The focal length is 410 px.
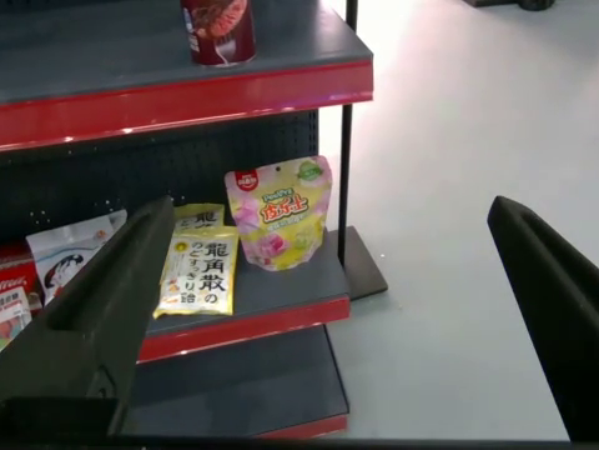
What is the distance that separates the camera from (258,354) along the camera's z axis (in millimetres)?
1068

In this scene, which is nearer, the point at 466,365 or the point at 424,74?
the point at 466,365

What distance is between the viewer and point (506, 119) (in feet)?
6.552

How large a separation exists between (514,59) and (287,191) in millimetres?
2328

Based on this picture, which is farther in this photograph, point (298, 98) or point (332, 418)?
point (332, 418)

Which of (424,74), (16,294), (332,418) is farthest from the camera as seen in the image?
(424,74)

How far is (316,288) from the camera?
72.7 centimetres

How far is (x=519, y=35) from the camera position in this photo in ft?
8.471

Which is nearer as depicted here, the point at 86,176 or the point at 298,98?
the point at 298,98

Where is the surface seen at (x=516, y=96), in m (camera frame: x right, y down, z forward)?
(1.127, -0.664, 2.133)

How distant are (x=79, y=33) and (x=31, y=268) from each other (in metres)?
0.433

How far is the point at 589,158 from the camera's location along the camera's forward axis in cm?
182.6

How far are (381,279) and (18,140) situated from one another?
1101 millimetres

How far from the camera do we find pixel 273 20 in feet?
1.595

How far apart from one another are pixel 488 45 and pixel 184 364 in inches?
98.07

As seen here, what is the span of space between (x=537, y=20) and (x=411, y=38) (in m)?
0.946

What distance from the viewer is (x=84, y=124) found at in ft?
1.246

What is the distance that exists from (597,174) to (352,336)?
1355mm

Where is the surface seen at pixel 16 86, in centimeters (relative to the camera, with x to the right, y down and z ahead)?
(-26.3, -12.9, 38.4)

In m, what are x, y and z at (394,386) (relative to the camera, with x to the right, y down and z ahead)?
(0.261, 0.441, 1.117)

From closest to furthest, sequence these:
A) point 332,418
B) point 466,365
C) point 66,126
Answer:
point 66,126 < point 332,418 < point 466,365

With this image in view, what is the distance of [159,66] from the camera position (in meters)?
0.402

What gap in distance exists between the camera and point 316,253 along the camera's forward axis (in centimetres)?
78.8
